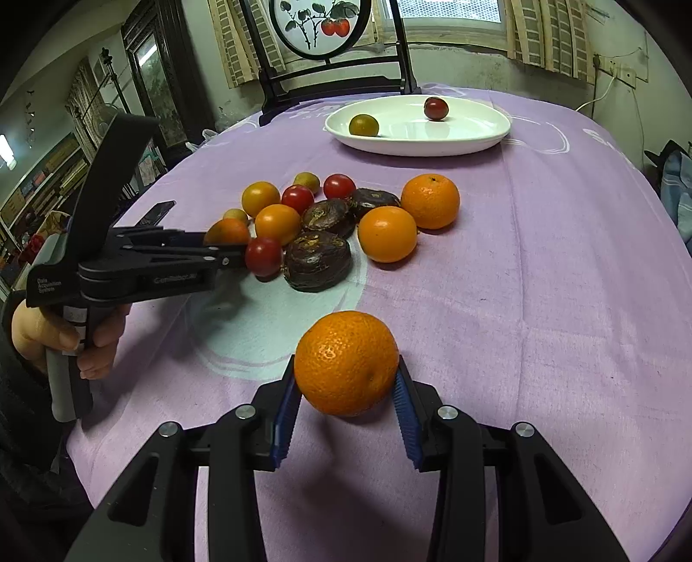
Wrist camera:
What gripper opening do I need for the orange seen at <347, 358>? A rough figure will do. 42 millimetres
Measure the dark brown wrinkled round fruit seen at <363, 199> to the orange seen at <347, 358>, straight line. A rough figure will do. 139 millimetres
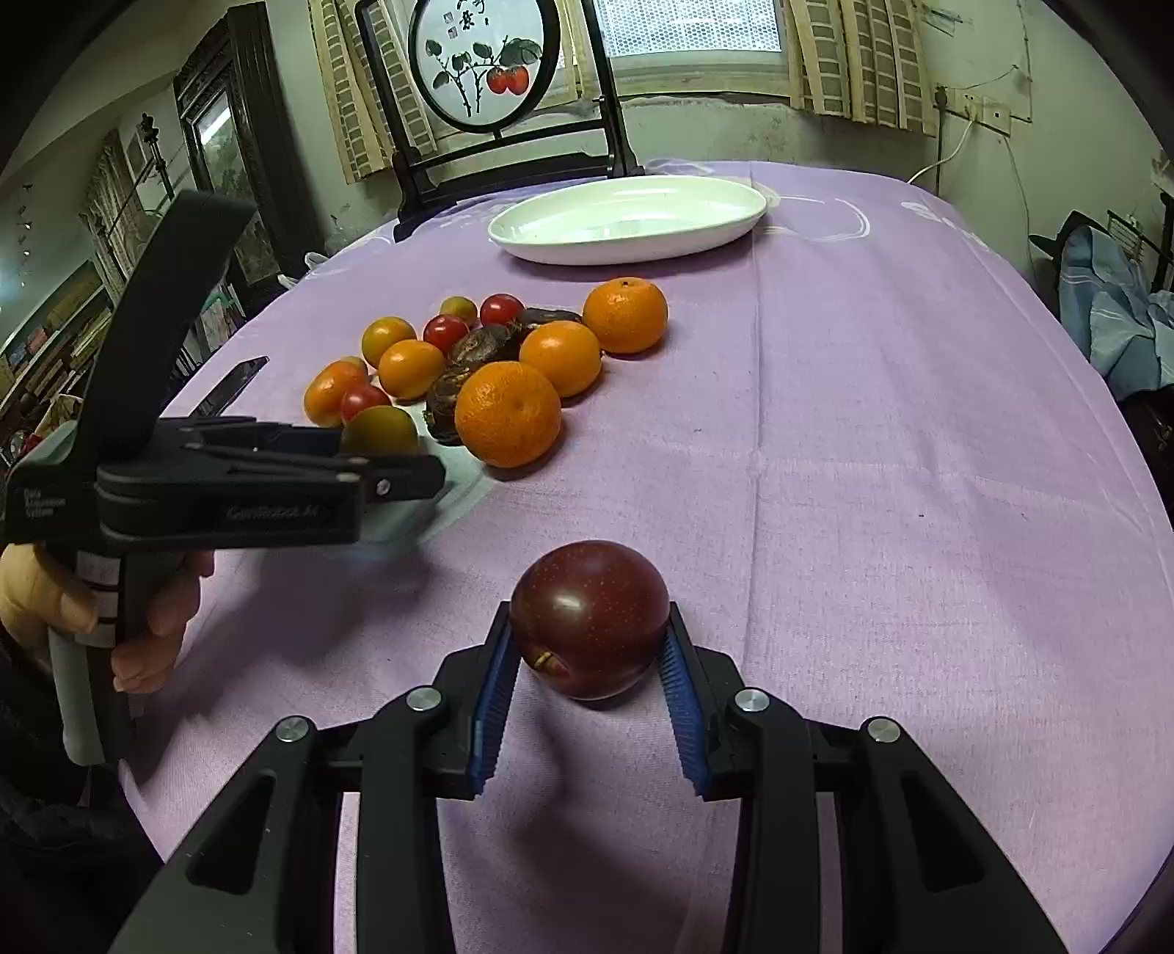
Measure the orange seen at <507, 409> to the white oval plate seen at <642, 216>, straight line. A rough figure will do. 346 millimetres
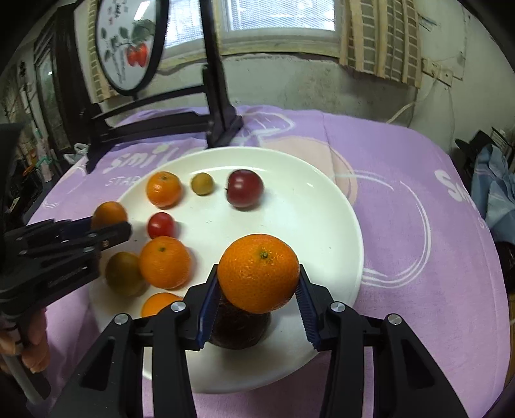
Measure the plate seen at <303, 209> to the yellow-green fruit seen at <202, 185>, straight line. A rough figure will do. 112 millimetres
